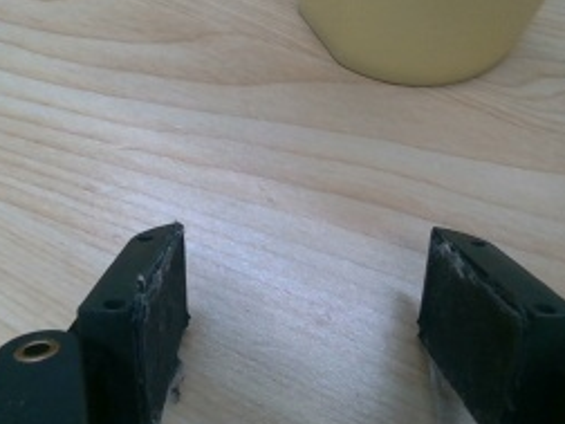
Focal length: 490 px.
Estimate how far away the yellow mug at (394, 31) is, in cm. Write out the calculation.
Physical span ~ 5.7 cm
Edges: (317, 31), (521, 31)
Span in pixels = 521 - 317 = 204 px
Depth = focal length * physical span / span in pixels = 490 * 5.7 / 204 = 13.7 cm
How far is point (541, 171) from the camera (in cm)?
13.0
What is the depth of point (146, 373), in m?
0.07
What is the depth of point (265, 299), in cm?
11.2
